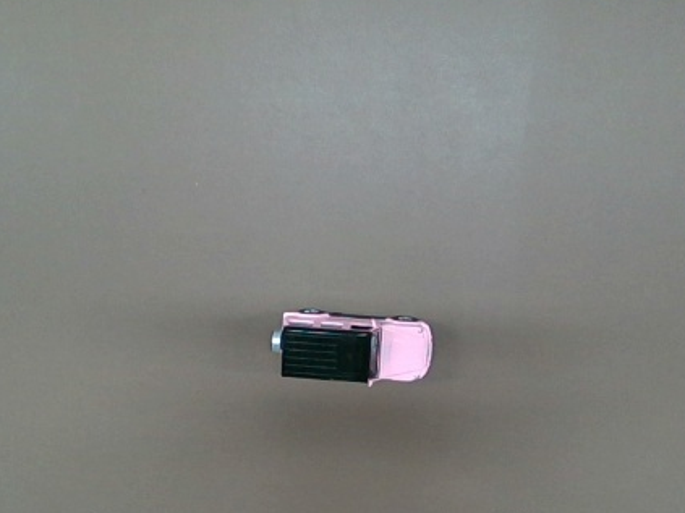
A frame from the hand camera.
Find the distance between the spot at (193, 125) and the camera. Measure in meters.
0.539 m

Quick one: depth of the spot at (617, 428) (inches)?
21.1 in

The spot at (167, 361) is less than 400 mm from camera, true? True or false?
false

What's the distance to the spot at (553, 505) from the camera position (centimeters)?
54.5 cm

